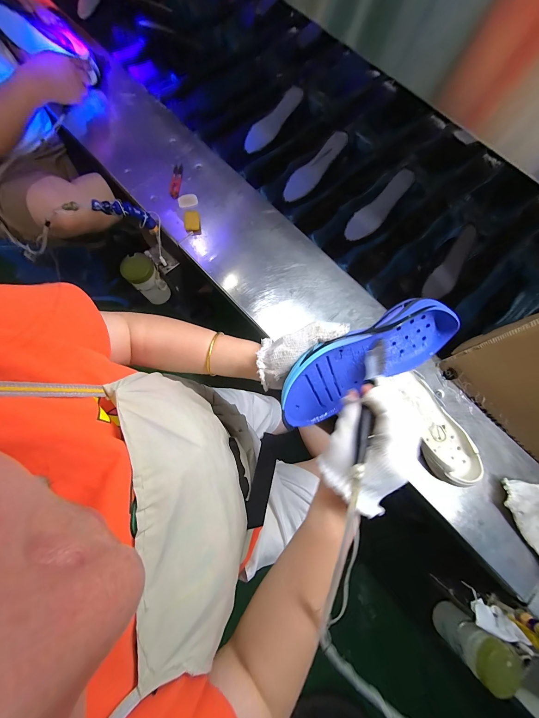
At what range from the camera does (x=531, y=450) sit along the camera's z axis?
0.509 meters

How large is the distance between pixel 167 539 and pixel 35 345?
0.548 ft

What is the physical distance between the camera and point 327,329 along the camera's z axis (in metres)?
0.304

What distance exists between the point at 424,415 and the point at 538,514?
258 millimetres

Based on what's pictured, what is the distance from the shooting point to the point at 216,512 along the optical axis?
0.241 metres

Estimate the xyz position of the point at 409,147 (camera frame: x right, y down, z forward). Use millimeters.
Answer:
(402, -607, 762)

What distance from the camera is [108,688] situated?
0.472 feet

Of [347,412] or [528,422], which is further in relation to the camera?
[528,422]

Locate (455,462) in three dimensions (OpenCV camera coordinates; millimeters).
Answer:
(344, 192, 494)

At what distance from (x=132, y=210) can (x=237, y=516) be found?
2.018ft

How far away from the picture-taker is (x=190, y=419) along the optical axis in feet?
0.882

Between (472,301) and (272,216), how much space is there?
1.763 feet

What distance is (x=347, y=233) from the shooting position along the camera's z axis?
27.13 inches

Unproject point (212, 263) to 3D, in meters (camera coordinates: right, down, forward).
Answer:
(-0.134, -0.227, 0.629)

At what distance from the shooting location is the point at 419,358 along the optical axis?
1.104 ft

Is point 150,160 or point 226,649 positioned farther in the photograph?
point 150,160

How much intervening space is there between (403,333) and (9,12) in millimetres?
1108

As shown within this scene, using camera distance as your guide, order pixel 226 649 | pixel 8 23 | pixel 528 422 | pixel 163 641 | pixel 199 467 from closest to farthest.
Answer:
pixel 163 641, pixel 199 467, pixel 226 649, pixel 528 422, pixel 8 23

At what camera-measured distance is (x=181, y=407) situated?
0.272 metres

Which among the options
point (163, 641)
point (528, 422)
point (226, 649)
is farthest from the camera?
point (528, 422)

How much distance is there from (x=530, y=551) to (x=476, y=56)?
95.7 centimetres

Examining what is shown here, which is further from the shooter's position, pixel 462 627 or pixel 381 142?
pixel 381 142

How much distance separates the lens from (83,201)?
0.798 m
